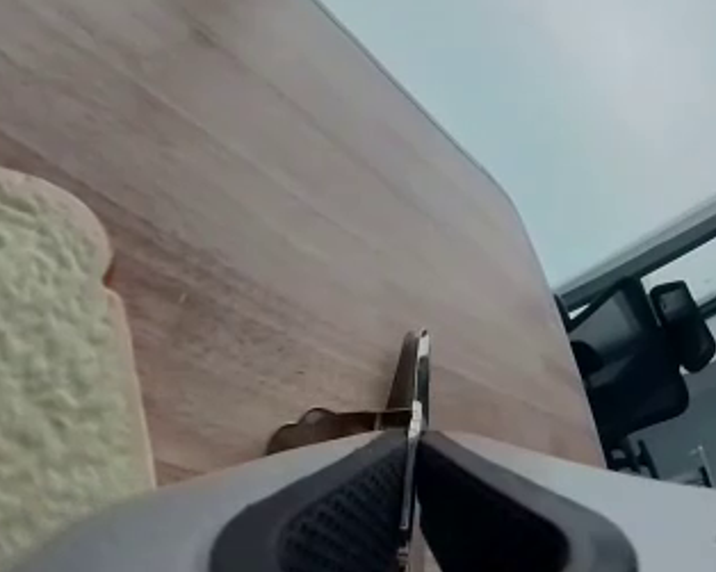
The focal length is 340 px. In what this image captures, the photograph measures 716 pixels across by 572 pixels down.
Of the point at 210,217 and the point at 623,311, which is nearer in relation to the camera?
the point at 210,217

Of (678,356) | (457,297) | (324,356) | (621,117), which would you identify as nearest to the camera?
(324,356)

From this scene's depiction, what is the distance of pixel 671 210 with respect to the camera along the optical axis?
1.000 m

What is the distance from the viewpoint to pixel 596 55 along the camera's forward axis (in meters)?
0.650

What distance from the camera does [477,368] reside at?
24.3 centimetres

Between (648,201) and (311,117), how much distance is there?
4.431ft

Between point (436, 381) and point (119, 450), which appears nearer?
point (119, 450)

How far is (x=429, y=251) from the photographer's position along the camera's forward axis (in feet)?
0.896

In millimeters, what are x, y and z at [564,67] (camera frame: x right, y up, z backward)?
(523, 573, -693)

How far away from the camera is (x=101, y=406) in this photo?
7.3 cm

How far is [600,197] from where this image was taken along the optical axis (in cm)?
100.2

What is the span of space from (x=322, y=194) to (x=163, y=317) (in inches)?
4.88

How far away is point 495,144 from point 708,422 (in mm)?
2607

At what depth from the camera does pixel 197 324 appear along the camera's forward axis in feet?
0.397

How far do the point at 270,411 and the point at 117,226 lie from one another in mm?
87

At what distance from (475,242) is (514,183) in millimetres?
795

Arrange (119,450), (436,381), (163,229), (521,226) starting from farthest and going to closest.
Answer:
(521,226), (436,381), (163,229), (119,450)

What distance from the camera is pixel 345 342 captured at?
0.548ft

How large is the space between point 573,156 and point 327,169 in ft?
3.335

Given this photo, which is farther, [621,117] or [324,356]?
[621,117]

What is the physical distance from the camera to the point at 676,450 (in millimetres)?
1759

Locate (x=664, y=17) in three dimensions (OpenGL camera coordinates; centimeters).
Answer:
(76.4, 69.4, -51.8)

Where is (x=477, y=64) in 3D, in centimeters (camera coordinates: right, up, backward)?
(28.9, 56.1, -73.2)
